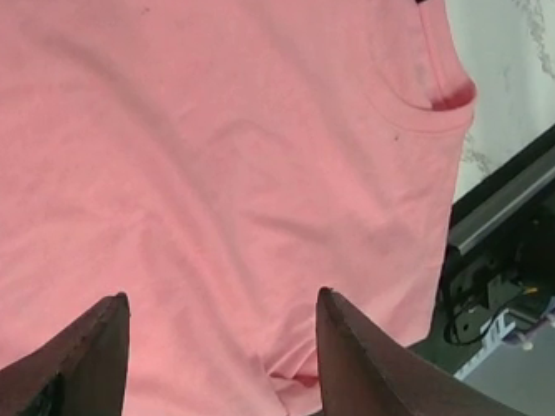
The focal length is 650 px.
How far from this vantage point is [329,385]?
13.3 cm

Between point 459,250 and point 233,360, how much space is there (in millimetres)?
215

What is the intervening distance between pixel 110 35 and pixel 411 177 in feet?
0.766

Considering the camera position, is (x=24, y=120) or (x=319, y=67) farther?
(x=319, y=67)

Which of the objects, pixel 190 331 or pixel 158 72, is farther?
pixel 190 331

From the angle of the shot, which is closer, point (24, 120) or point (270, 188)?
point (24, 120)

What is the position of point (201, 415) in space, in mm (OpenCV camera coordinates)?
(-46, 124, 386)

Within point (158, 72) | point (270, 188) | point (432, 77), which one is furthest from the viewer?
point (432, 77)

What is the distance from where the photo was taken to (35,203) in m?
0.292

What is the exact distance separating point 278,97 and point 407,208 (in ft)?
0.464

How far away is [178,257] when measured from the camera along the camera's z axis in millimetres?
349

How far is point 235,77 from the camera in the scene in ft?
1.116

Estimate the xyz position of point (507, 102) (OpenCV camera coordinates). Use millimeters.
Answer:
(171, -78, 500)

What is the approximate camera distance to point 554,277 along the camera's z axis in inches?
20.34

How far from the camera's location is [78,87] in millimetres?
290

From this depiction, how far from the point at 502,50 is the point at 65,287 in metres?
0.345

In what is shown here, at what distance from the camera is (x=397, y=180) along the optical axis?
44.0cm

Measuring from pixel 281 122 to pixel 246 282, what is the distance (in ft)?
0.311

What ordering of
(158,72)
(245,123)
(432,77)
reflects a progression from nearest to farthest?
(158,72)
(245,123)
(432,77)

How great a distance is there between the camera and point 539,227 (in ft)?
1.765

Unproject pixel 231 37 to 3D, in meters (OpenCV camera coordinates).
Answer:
(-0.024, -0.086, 0.332)

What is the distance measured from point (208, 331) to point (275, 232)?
0.230 feet

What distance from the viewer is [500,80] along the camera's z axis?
487 mm
